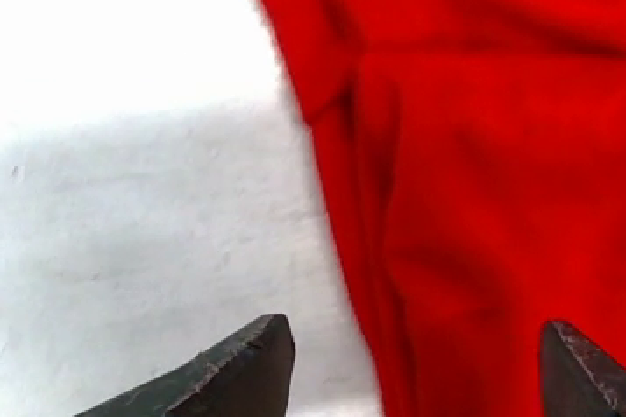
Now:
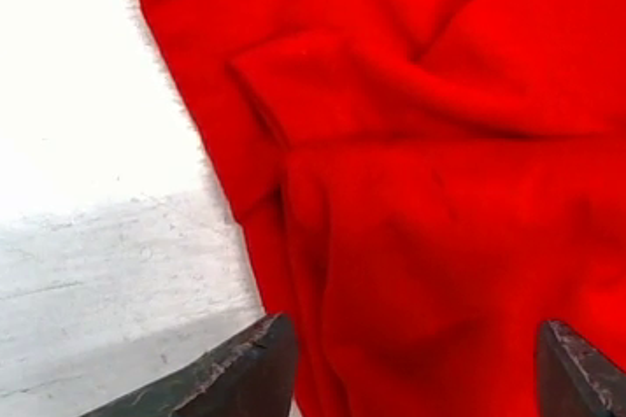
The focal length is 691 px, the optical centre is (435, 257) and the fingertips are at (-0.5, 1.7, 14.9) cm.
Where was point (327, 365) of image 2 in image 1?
[386, 277]
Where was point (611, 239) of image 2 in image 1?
out of view
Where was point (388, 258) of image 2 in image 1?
[454, 169]
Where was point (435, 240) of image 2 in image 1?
[504, 155]
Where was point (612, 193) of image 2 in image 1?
out of view
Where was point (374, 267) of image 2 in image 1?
[439, 178]
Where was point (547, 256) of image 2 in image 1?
[623, 181]
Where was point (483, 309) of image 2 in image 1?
[553, 237]
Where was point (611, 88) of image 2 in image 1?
out of view
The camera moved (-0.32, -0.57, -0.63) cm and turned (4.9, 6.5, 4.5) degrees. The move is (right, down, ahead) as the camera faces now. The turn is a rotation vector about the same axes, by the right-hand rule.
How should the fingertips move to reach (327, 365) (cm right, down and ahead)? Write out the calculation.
Match in image 1: (386, 277)
Lens distortion: small
Corrected for the turn = (386, 277) rotated by (-4.9, -6.5, -4.5) degrees = (310, 344)
Disparity in y = 344 - 365 = -21 px
Pixels from centre = 344 - 257 = 87 px
Depth = (focal length × move down - pixels from centre × move ahead) / disparity = (691 × (-0.57) - 87 × (-0.63)) / (-21) = (-393.87 - (-54.81)) / (-21) = -339.06 / (-21) = 16.1 cm
Right of the camera = (x - centre x) × depth / focal length = (327 - 435) × 16.1 / 691 = -2.5 cm
Down from the camera = (y - centre y) × depth / focal length = (365 - 257) × 16.1 / 691 = 2.5 cm
Offset = (right, down, depth) - fingertips = (-2.5, 2.5, 16.1) - (-0.5, 1.7, 14.9) = (-2.0, 0.8, 1.2) cm
Would the fingertips close on that exact spot? maybe
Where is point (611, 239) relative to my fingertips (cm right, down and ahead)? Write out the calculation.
Match in image 1: out of view, so can't triangulate
Estimated depth ≈ 16.7 cm
Right of the camera = (x - centre x) × depth / focal length = (611 - 435) × 16.7 / 691 = 4.3 cm
Down from the camera = (y - centre y) × depth / focal length = (239 - 257) × 16.7 / 691 = -0.4 cm
Offset = (right, down, depth) - fingertips = (4.3, -0.4, 16.7) - (-0.5, 1.7, 14.9) = (4.8, -2.1, 1.8) cm
Would the fingertips close on that exact spot? no
